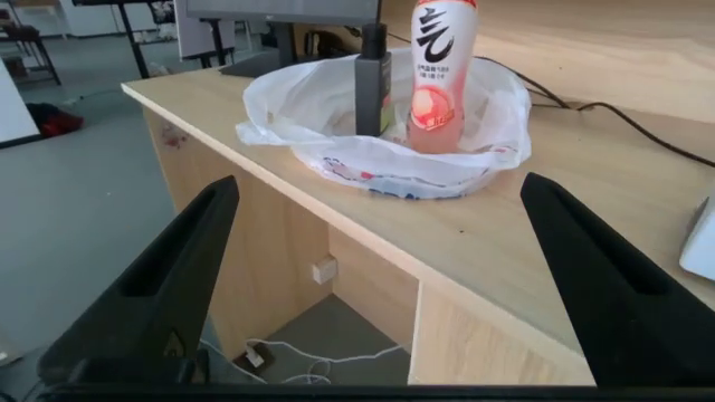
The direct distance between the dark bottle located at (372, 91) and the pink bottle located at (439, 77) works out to 107 mm.
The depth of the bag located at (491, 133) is 413 mm.
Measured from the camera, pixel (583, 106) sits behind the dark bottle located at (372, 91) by 86 mm.
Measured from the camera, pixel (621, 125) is 511 mm away.
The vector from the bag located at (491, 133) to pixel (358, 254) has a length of 872 mm.
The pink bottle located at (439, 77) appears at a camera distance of 391 mm.
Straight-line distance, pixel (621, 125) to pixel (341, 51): 635 mm.
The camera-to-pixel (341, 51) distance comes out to 911 mm.
